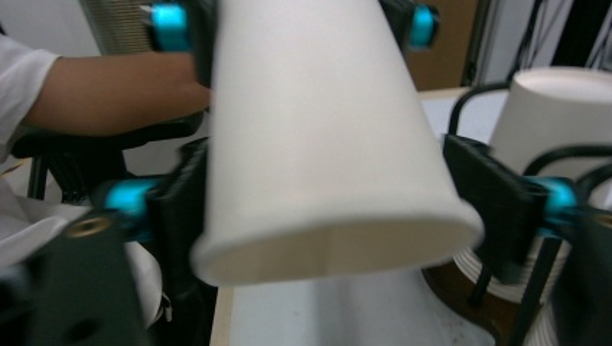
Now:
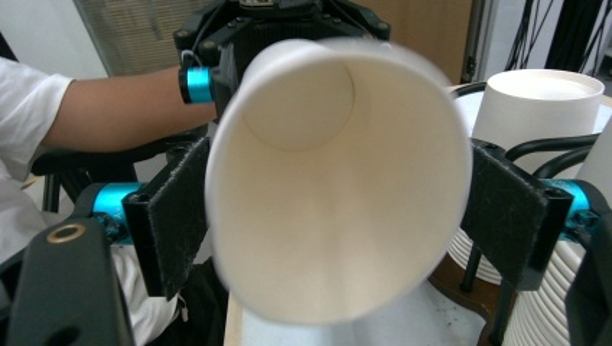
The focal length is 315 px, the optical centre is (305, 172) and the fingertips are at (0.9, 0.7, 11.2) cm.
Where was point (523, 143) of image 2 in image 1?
[556, 147]
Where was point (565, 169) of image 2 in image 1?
[606, 178]
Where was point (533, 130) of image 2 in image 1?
[563, 133]
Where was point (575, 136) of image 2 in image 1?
[608, 141]
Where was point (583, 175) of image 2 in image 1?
out of view
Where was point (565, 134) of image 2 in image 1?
[597, 139]
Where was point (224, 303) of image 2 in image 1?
[212, 301]
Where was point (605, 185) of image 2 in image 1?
out of view
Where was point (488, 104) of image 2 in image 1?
[516, 103]
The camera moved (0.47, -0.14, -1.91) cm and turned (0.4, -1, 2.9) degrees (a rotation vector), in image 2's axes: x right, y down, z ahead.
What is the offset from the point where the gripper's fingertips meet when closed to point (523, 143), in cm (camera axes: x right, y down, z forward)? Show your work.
In image 1: (556, 147)
Lens distortion: small
Corrected for the turn = (556, 147) rotated by (-0.4, 1, -2.9) degrees = (563, 136)
Shift in x = 563 - 523 = 40 px
Pixels from centre = 563 - 305 = 258 px
Depth = (focal length * move right - pixels from centre * move ahead) / shift = (315 * 0.47 - 258 * (-1.91)) / 40 = (148.05 - (-492.78)) / 40 = 640.83 / 40 = 16.0 cm
Right of the camera = (x - centre x) * depth / focal length = (523 - 305) * 16.0 / 315 = 11.1 cm
Down from the camera = (y - centre y) * depth / focal length = (143 - 172) * 16.0 / 315 = -1.5 cm
From the fingertips = (right, down, depth) - fingertips = (11.1, -1.5, 16.0) - (0.9, 0.7, 11.2) = (10.2, -2.2, 4.8) cm
Between the fingers? no
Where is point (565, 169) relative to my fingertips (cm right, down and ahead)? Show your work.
In image 1: (606, 178)
Lens distortion: small
Corrected for the turn = (606, 178) rotated by (-0.4, 1, -2.9) degrees = (617, 165)
Shift in x = 617 - 565 = 52 px
Pixels from centre = 617 - 305 = 312 px
Depth = (focal length * move right - pixels from centre * move ahead) / shift = (315 * 0.47 - 312 * (-1.91)) / 52 = (148.05 - (-595.92)) / 52 = 743.97 / 52 = 14.3 cm
Right of the camera = (x - centre x) * depth / focal length = (565 - 305) * 14.3 / 315 = 11.8 cm
Down from the camera = (y - centre y) * depth / focal length = (169 - 172) * 14.3 / 315 = -0.1 cm
From the fingertips = (right, down, depth) - fingertips = (11.8, -0.1, 14.3) - (0.9, 0.7, 11.2) = (10.9, -0.8, 3.1) cm
Between the fingers? no
